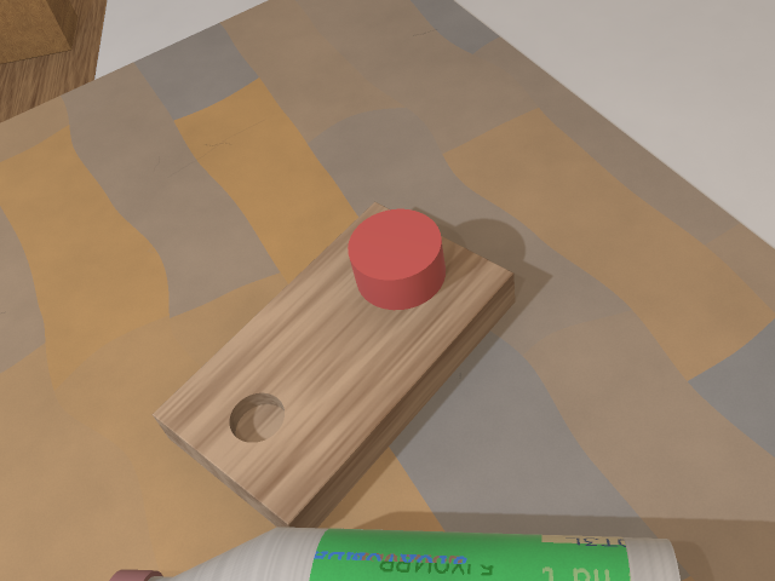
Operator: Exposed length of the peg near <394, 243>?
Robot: 22mm
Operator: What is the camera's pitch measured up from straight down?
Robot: 39°
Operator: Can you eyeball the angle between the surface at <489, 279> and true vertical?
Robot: 90°
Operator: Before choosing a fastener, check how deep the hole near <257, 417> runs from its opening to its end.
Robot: 10mm
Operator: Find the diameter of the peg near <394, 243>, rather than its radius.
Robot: 43mm
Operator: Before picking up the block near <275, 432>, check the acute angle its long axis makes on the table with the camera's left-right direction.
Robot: 50°
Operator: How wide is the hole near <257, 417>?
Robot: 25mm
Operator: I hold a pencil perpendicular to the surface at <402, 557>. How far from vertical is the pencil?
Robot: 25°
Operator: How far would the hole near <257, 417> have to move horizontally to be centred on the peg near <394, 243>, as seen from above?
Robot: 97mm
